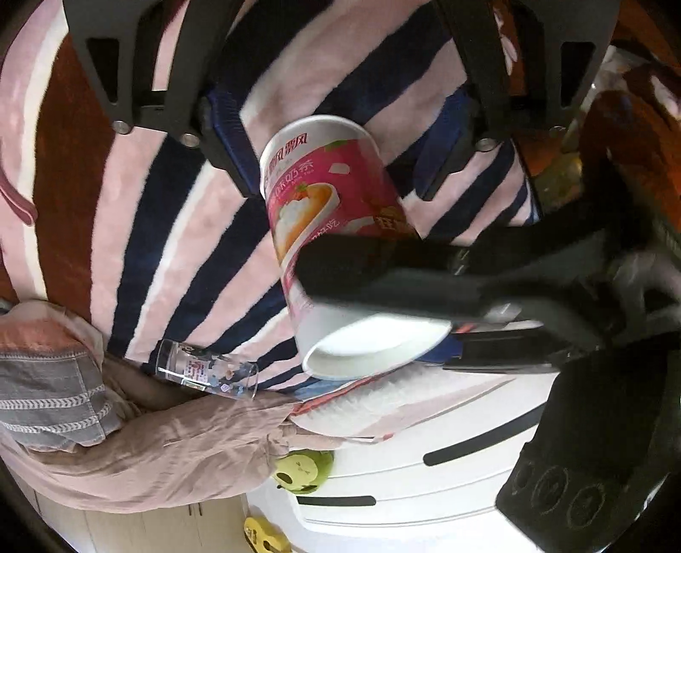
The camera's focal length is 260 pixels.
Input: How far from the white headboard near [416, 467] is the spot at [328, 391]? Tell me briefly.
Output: Around 562 mm, point to point.
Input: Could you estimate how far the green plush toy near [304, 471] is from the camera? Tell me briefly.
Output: 836 mm from the camera.
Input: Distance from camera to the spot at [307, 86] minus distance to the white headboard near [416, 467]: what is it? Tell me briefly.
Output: Just about -570 mm.
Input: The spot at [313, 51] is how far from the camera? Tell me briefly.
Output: It's roughly 106 mm from the lens.
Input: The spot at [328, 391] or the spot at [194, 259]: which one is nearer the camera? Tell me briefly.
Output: The nearer one is the spot at [194, 259].
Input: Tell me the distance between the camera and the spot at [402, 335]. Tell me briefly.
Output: Close to 95 mm.
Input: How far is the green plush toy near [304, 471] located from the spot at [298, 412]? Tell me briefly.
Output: Around 557 mm, point to point.
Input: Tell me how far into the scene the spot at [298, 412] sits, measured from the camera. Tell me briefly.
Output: The camera is 583 mm from the spot at [298, 412].
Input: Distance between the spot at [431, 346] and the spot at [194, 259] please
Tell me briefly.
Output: approx 189 mm
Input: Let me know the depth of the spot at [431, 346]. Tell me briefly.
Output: 100 mm from the camera.
